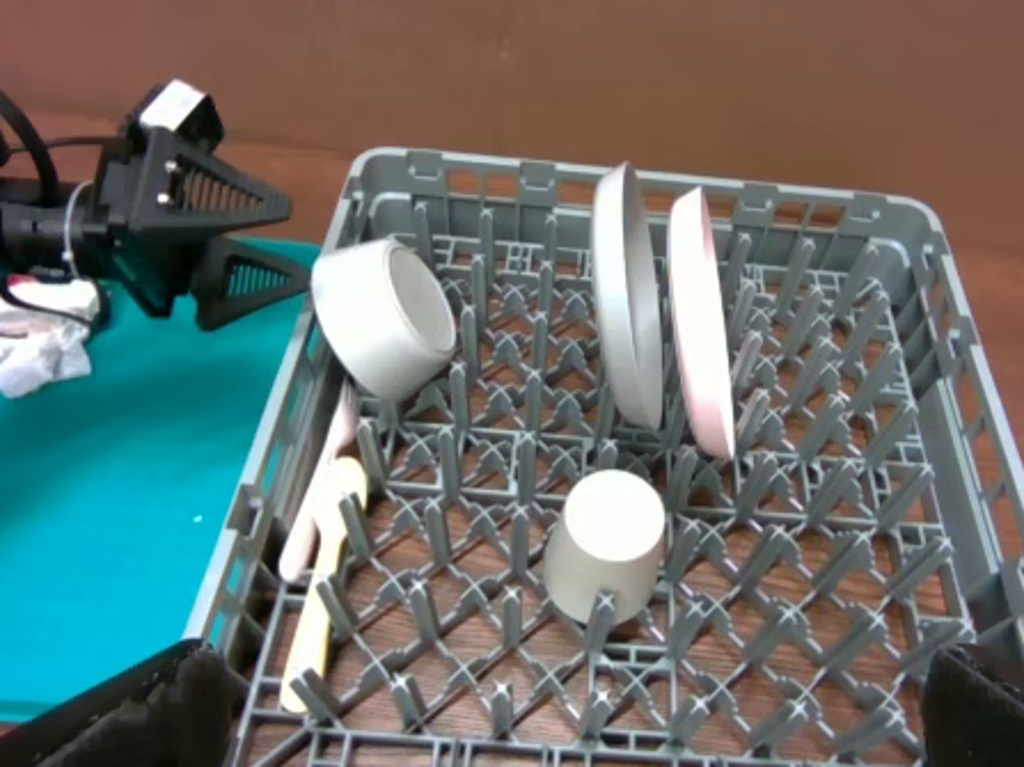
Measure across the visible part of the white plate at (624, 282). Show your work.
Real span ≈ 16.3 cm
Opposite edges: (612, 169), (640, 424)
Span in the image = √((640 - 612)² + (424 - 169)²) = 257 px
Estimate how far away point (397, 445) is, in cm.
55.7
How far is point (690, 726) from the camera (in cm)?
44.5
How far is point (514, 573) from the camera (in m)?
0.503
